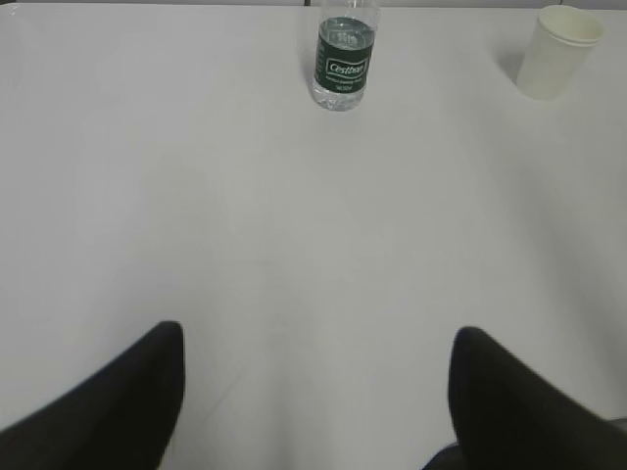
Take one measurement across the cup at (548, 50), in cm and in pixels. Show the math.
Actual span ≈ 6.4 cm
Endpoints: (528, 43), (583, 63)
Apparent span = √((583 - 528)² + (63 - 43)²) = 59 px
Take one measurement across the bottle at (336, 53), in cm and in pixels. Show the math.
Actual span ≈ 5.9 cm
Endpoints: (315, 51), (371, 57)
Apparent span = √((371 - 315)² + (57 - 51)²) = 56 px
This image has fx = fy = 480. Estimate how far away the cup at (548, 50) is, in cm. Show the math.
Depth = focal length × actual span / apparent span = 480 × 6.4 / 59 = 52.1 cm
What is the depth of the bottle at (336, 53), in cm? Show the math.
Depth = focal length × actual span / apparent span = 480 × 5.9 / 56 = 50.6 cm
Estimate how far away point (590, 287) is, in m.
0.417
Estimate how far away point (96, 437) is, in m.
0.074
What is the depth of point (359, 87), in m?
0.531
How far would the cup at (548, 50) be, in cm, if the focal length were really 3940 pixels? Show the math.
Depth = focal length × actual span / apparent span = 3940 × 6.4 / 59 = 427.4 cm
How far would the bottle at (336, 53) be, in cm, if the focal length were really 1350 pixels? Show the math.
Depth = focal length × actual span / apparent span = 1350 × 5.9 / 56 = 142.2 cm
